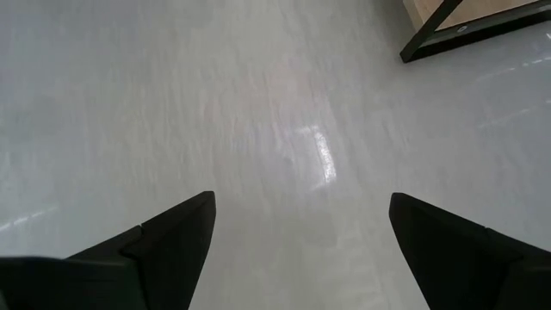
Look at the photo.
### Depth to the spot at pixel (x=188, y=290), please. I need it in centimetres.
approximately 8.3 cm

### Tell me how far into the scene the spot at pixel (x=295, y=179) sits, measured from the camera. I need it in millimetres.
approximately 253 mm

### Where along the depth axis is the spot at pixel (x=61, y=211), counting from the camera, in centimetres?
approximately 24.7 cm

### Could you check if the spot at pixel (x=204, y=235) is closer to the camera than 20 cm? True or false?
true

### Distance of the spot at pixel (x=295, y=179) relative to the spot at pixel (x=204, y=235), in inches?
approximately 6.5 in

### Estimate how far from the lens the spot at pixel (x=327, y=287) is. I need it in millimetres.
approximately 234 mm

